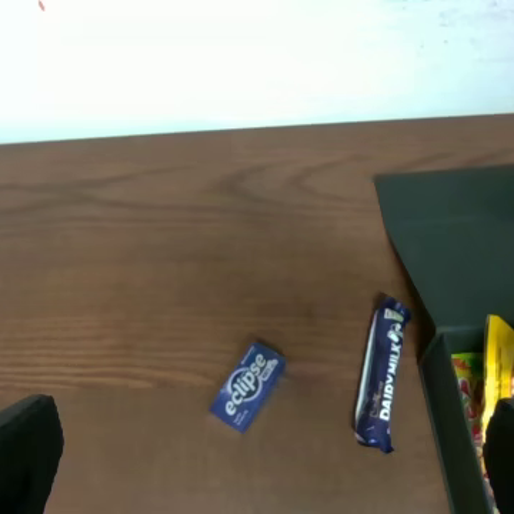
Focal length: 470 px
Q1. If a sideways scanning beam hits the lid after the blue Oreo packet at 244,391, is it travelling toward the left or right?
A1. right

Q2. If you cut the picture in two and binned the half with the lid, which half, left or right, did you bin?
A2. right

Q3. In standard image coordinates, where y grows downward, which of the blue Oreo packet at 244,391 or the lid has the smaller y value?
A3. the lid

